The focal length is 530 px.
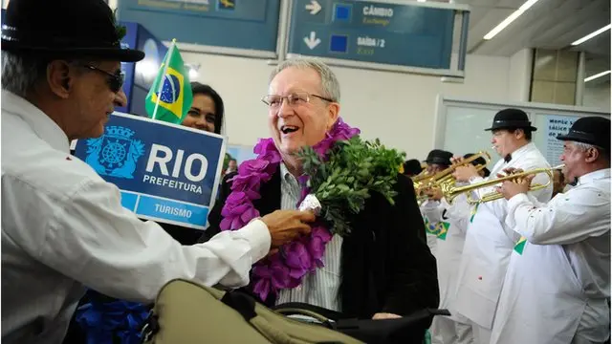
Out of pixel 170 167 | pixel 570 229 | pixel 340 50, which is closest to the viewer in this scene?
pixel 170 167

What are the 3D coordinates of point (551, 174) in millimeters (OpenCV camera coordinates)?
(2035, 20, 4398)

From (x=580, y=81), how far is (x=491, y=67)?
5.97 feet

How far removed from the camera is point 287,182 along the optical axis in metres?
2.23

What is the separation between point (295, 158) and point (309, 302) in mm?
559

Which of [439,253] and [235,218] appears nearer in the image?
[235,218]

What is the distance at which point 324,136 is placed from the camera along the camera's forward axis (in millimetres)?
2221

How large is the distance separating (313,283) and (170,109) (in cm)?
132

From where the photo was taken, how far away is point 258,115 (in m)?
11.1

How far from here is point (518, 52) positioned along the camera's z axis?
1141 centimetres

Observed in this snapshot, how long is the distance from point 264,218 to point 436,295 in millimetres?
723

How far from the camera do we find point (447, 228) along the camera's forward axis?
597 cm

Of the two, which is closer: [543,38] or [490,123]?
[490,123]

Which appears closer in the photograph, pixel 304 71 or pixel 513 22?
pixel 304 71

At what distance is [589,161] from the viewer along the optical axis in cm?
340

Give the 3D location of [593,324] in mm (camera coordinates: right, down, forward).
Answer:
(1808, 960, 3336)

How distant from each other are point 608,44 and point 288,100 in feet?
33.3

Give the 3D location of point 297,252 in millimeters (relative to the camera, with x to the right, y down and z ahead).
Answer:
(-30, 300, 1967)

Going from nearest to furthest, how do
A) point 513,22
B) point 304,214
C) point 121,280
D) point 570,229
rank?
point 121,280 < point 304,214 < point 570,229 < point 513,22

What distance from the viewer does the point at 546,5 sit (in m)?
8.58

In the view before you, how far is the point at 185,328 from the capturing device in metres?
1.20

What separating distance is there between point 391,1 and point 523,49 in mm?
8041

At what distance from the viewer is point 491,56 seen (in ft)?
38.8
